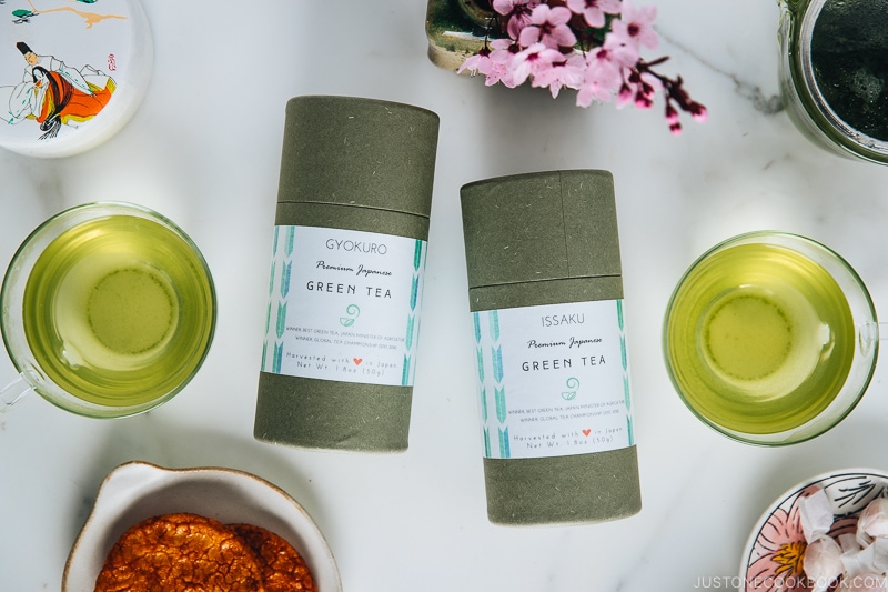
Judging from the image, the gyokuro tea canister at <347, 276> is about 138 mm long.
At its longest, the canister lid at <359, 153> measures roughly 59 mm.
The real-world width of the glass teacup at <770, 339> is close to 94 mm.
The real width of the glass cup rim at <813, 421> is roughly 92 mm.
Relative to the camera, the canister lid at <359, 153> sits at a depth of 412 mm.
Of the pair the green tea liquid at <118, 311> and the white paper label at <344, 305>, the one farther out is the green tea liquid.
